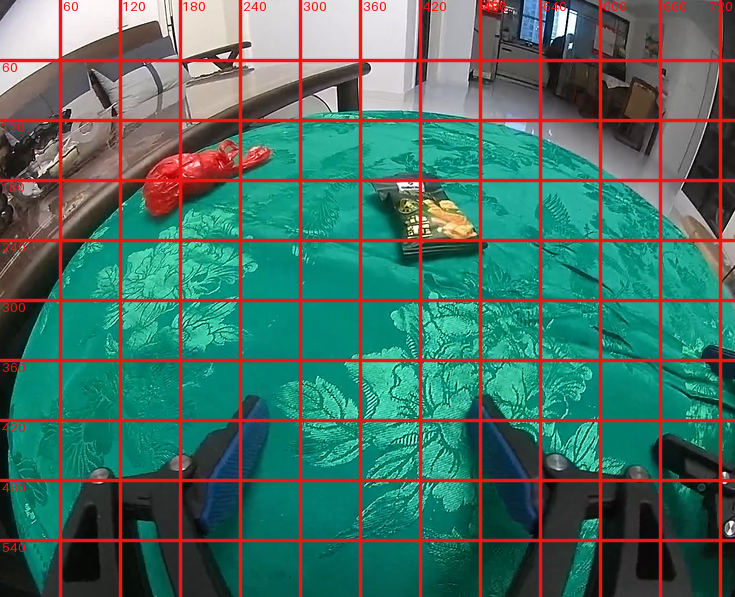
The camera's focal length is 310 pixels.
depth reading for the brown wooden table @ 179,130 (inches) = 12
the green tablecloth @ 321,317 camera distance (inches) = 6
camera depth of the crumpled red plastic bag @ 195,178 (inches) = 8
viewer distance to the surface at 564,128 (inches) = 85
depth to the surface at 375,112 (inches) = 15
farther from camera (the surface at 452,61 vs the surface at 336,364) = surface at 452,61
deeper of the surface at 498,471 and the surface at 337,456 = surface at 337,456
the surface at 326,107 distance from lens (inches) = 31
